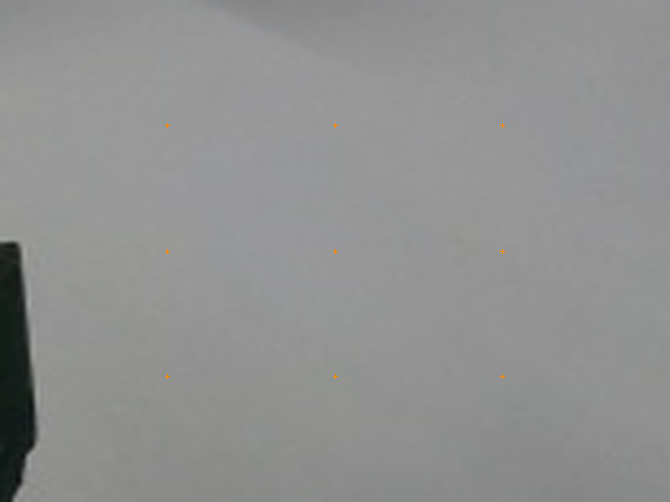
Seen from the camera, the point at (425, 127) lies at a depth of 10 in.
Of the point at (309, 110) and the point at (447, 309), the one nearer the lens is the point at (447, 309).
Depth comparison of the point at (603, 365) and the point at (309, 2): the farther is the point at (309, 2).
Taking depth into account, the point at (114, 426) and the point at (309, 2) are 6 in apart.
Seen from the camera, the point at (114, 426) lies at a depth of 7 in.
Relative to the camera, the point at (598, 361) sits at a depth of 8 in.
